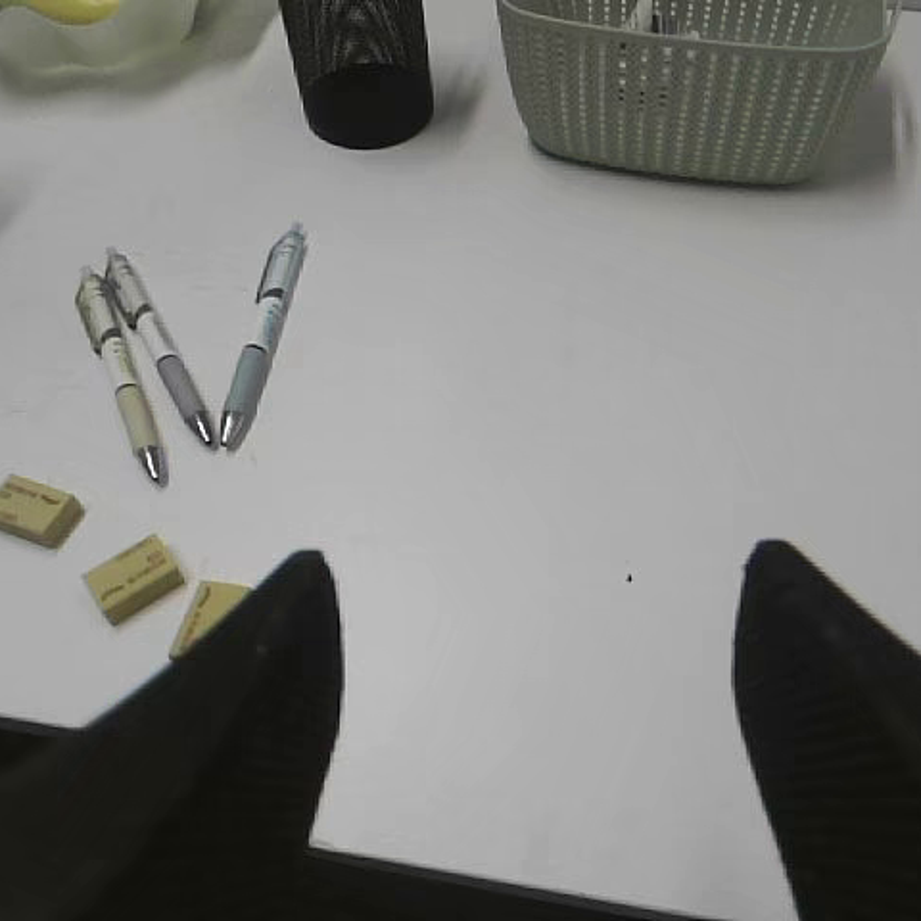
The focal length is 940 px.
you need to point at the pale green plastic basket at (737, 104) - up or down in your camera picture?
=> up
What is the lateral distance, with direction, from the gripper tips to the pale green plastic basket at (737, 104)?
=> 10.0 centimetres to the right
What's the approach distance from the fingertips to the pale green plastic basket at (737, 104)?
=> 37.5 centimetres
